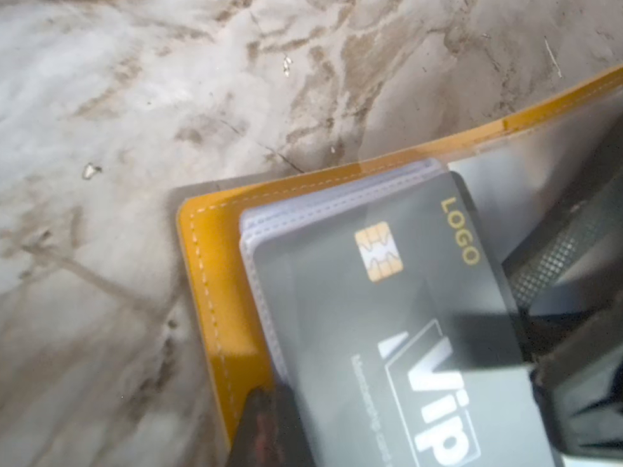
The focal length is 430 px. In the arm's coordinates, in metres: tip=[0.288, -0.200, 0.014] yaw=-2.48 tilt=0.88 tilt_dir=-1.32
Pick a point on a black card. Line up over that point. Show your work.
Black card: at (380, 366)
Going straight down, the gripper lands at: (250, 416)
Error right in the image: about 0.019 m
Error up in the image: about 0.011 m
Image right, in the arm's axes = (cos(yaw), sin(yaw)) = (cos(-2.48), sin(-2.48)) = (-0.789, -0.614)
Image up, in the arm's axes = (-sin(yaw), cos(yaw)) = (0.614, -0.789)
Move = error right * image right + error up * image up = 0.019 * (-0.789, -0.614) + 0.011 * (0.614, -0.789) = (-0.008, -0.020) m
Target = tip + move = (0.288, -0.200) + (-0.008, -0.020) = (0.280, -0.220) m
Length of the move = sqrt((-0.008)^2 + (-0.020)^2) = 0.022 m
Lined up before the move (within 0.02 m)? 0.022 >= 0.02, so no
